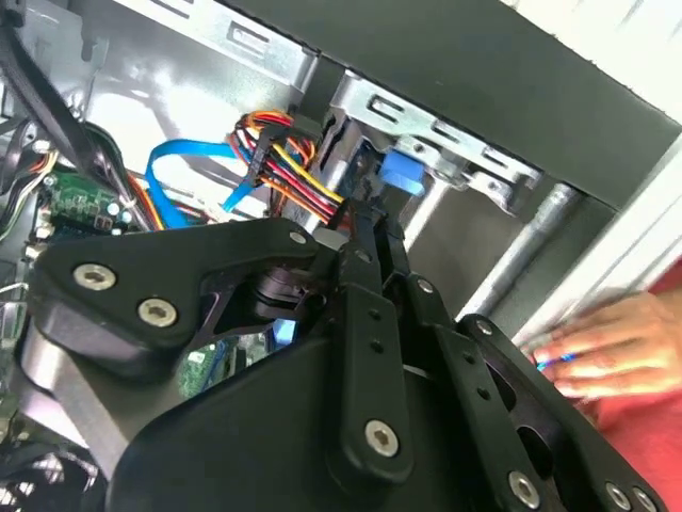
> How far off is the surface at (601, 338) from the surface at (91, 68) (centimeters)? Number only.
46.0
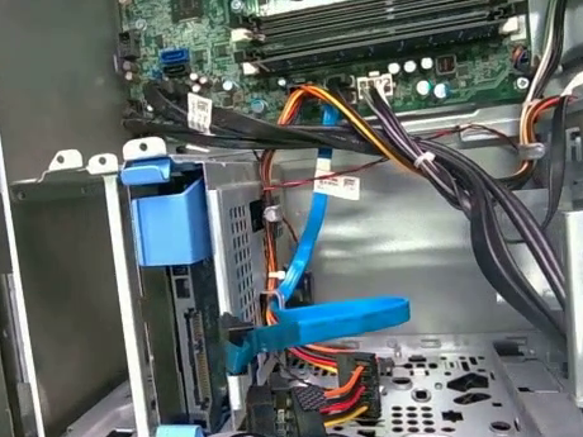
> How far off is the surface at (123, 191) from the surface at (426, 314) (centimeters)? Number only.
21.7
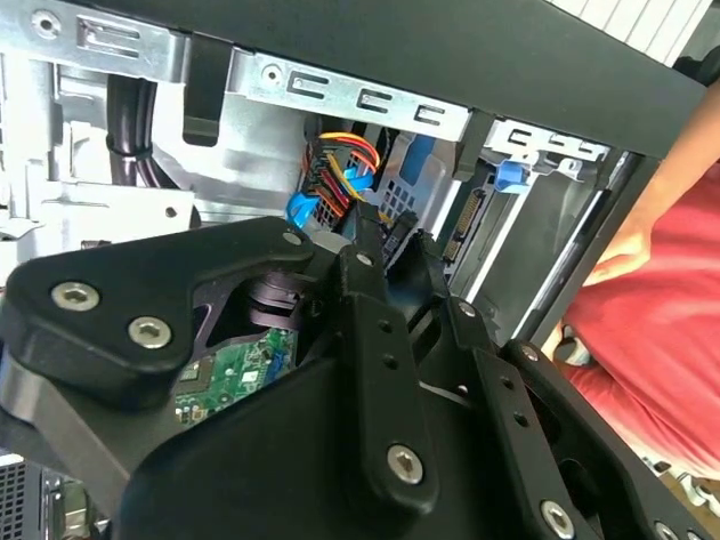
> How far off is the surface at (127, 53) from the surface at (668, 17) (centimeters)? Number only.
52.4
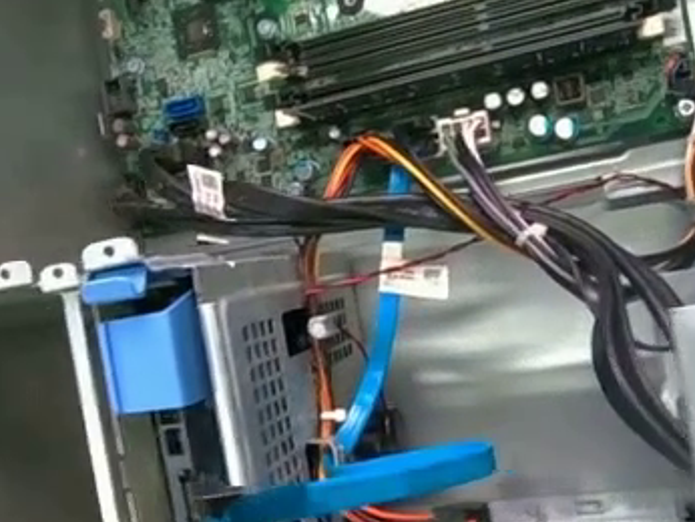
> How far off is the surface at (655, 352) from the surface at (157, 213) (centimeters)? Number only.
18.8
